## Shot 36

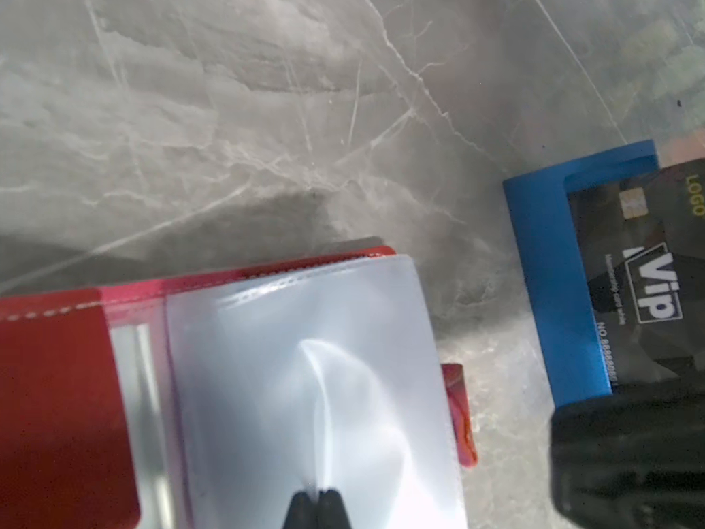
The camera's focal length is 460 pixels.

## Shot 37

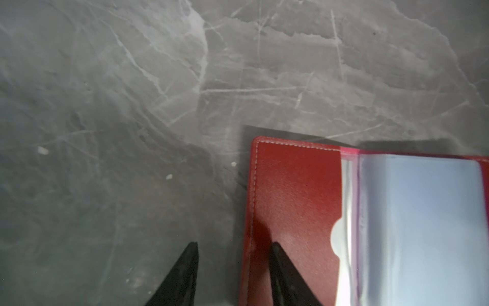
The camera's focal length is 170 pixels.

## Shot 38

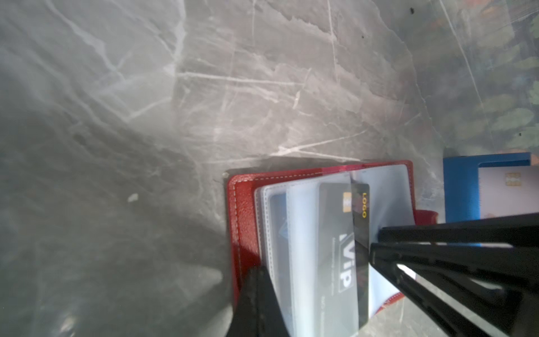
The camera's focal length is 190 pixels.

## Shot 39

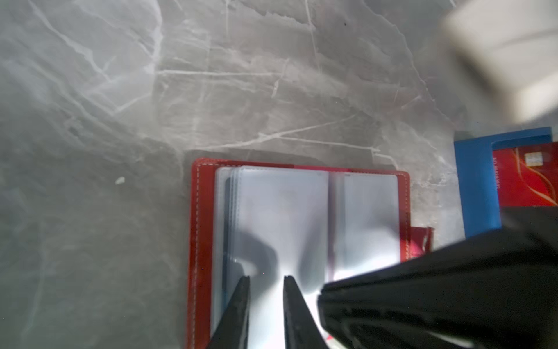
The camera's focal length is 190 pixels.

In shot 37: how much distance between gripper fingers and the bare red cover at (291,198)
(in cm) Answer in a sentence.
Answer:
The distance separating the bare red cover at (291,198) from the fingertips is 4.2 cm.
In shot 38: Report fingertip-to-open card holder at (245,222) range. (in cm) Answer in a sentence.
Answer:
The distance separating the open card holder at (245,222) from the fingertips is 2.9 cm.
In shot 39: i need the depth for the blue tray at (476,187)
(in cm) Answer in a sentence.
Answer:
From the lens, the blue tray at (476,187) is about 18.0 cm away.
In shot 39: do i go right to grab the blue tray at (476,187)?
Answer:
Yes
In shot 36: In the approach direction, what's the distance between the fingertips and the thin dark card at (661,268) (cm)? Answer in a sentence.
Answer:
Projected onto the approach axis, the distance from the fingertips to the thin dark card at (661,268) comes to 10.3 cm.
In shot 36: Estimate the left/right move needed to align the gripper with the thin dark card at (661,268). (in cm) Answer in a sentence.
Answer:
Measured left/right from the fingertips, the thin dark card at (661,268) sits 14.2 cm to the right.
